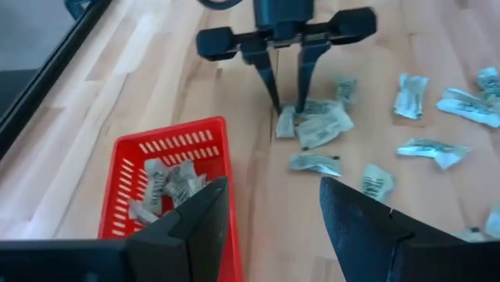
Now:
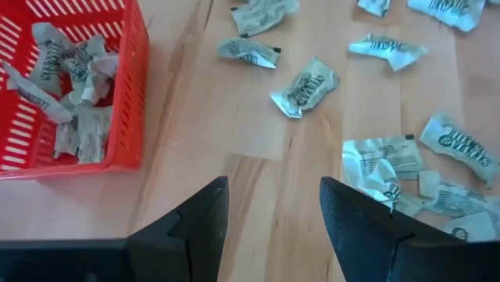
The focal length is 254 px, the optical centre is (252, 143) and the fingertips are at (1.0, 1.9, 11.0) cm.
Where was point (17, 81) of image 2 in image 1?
[136, 210]
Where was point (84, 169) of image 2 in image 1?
out of view
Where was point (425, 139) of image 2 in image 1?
[490, 231]
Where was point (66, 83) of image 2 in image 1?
[168, 204]
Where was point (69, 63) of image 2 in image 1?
[169, 187]
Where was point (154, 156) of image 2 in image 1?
[248, 264]
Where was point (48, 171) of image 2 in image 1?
out of view
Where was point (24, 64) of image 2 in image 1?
[137, 193]
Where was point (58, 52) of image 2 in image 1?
[163, 181]
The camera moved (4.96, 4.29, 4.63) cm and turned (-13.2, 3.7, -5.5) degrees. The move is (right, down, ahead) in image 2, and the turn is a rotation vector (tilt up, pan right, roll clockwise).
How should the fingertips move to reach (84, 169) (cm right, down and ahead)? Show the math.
In image 1: out of view, so can't triangulate
Depth ≈ 13.8 cm
Right of the camera = (x - centre x) · depth / focal length = (84 - 252) · 13.8 / 254 = -9.1 cm
Down from the camera = (y - centre y) · depth / focal length = (169 - 143) · 13.8 / 254 = 1.4 cm
Offset = (right, down, depth) - fingertips = (-9.1, 1.4, 13.8) - (1.0, 1.9, 11.0) = (-10.1, -0.5, 2.8) cm
Is that point where the fingertips would close? no
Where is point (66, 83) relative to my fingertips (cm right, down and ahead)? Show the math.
In image 1: (168, 204)
Lens distortion: small
With the camera's turn undone = (168, 204) rotated by (13.2, -3.7, 5.5) degrees = (149, 136)
Disparity in x = 149 - 66 = 83 px
Pixels from centre = 149 - 252 = -103 px
Depth = (focal length · move right - pixels from centre · move ahead) / disparity = (254 · 4.96 - (-103) · 4.63) / 83 = (1259.84 - (-476.89)) / 83 = 1736.73 / 83 = 20.9 cm
Right of the camera = (x - centre x) · depth / focal length = (66 - 252) · 20.9 / 254 = -15.3 cm
Down from the camera = (y - centre y) · depth / focal length = (83 - 143) · 20.9 / 254 = -4.9 cm
Offset = (right, down, depth) - fingertips = (-15.3, -4.9, 20.9) - (1.0, 1.9, 11.0) = (-16.3, -6.8, 9.9) cm
Is that point where the fingertips would close? no
